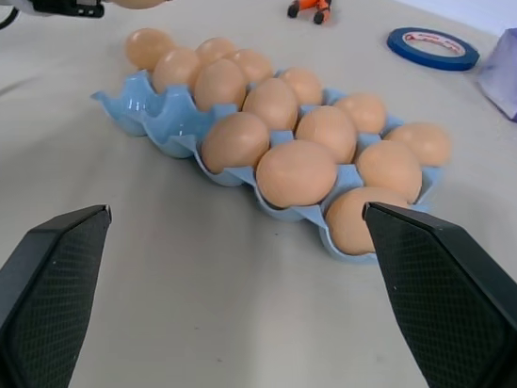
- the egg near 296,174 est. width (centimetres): 5
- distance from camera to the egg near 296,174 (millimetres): 211
